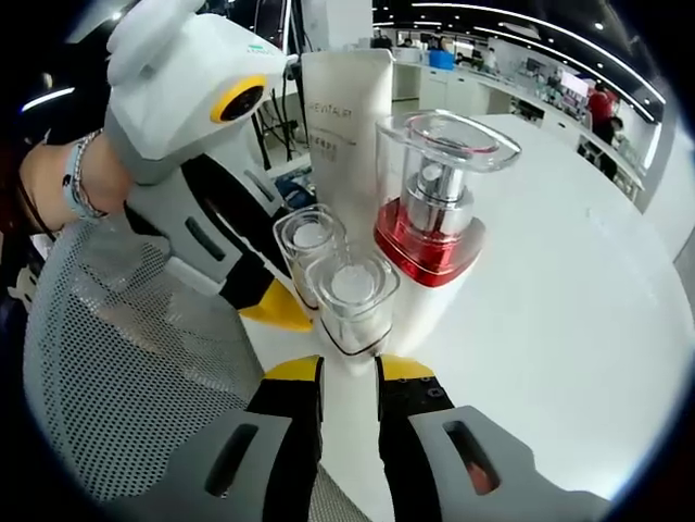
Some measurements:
Question: How far apart, point to point, are the white REVITALIFT tube at (342, 119) and the red-collared pump bottle at (440, 207)? I need it in cm. Roughly is fine.
Answer: It comes to 5 cm.

Question: Find the depth of the white REVITALIFT tube at (342, 119). I need it in cm. Roughly is fine.
Answer: 8 cm or so.

Question: Report the depth value at the red-collared pump bottle at (440, 207). I need it in cm. Roughly is fine.
Answer: Depth: 6 cm.

Question: How far is the spot at pixel (388, 196) from where the picture was taken? I need it in cm. Roughly is fine.
Answer: Looks like 9 cm.

Question: How far is the spot at pixel (250, 90) from me, looking through this camera? I need it in cm. Roughly is fine.
Answer: Roughly 7 cm from the viewpoint.

Question: What is the Euclidean distance between the spot at pixel (388, 196) and the spot at pixel (250, 90)? I need it in cm. Roughly is fine.
Answer: About 7 cm apart.

